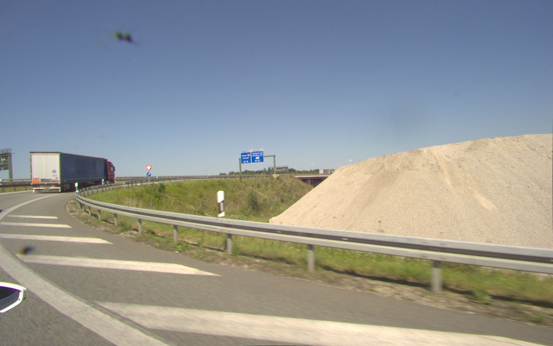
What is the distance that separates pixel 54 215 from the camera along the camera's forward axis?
41.2ft

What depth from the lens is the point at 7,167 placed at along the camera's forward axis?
78.2 m

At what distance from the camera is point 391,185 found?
93.1 feet

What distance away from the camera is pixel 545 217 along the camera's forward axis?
21.1 metres

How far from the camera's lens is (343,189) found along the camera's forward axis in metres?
32.8

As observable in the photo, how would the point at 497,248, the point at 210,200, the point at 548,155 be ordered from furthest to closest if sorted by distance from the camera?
the point at 210,200 → the point at 548,155 → the point at 497,248

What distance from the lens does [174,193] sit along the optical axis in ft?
153

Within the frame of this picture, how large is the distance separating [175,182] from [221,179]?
14363 mm

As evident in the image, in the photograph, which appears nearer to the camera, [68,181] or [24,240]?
[24,240]

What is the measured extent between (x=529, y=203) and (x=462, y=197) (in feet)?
14.7

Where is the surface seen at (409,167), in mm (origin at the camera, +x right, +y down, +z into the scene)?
(14037, -1150, 29847)

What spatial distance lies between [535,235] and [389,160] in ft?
48.6

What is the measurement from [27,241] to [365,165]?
3281 centimetres

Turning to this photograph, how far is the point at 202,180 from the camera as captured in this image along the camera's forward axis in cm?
6550

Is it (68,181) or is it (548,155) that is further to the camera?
(68,181)

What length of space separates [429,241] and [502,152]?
568 inches

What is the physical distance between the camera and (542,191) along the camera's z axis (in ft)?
76.0

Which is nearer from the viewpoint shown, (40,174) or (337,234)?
(337,234)

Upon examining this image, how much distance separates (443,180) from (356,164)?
11.9 metres

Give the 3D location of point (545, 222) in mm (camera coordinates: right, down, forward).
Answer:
(19719, 3105, 20753)

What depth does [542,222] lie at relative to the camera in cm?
2086

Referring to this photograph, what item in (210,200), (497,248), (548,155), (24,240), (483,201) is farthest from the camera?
(210,200)

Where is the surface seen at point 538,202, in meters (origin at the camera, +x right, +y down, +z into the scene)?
(20.70, 1.83, 22.34)
